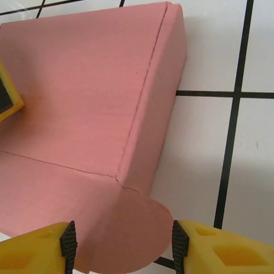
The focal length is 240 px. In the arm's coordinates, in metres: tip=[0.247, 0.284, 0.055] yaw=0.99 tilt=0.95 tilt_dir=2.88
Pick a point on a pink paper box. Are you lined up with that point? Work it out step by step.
Pink paper box: at (75, 111)
Spot straight below the gripper: (132, 235)
Gap right in the image ≈ -0.027 m
Gap up in the image ≈ 0.063 m
Image right, in the arm's axes = (cos(yaw), sin(yaw)) = (cos(0.99), sin(0.99)) = (0.549, 0.836)
Image up, in the arm's axes = (-sin(yaw), cos(yaw)) = (-0.836, 0.549)
Move = gap right × image right + gap up × image up = -0.027 × (0.549, 0.836) + 0.063 × (-0.836, 0.549) = (-0.067, 0.012) m
Target = tip + move = (0.247, 0.284) + (-0.067, 0.012) = (0.180, 0.296) m
Distance to move = √((-0.067)² + 0.012²) = 0.068 m
Lined up (within 0.02 m)? 0.068 ≥ 0.02, so no
